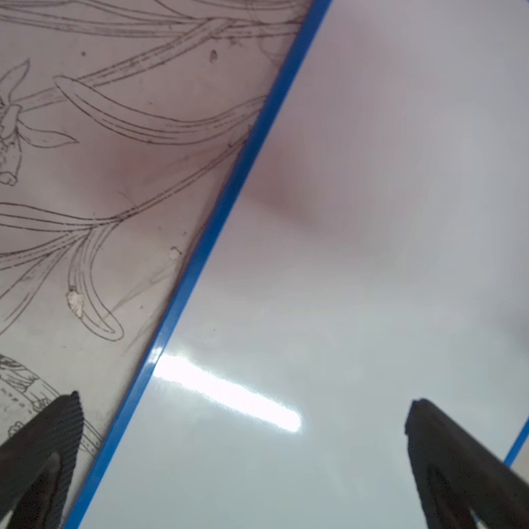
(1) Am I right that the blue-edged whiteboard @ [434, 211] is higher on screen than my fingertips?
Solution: yes
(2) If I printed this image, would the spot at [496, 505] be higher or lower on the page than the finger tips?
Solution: lower
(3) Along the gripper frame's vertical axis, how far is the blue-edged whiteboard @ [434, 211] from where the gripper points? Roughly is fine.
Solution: up: 0.02 m
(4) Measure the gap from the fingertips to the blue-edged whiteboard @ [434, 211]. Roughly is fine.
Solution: approximately 0.12 m
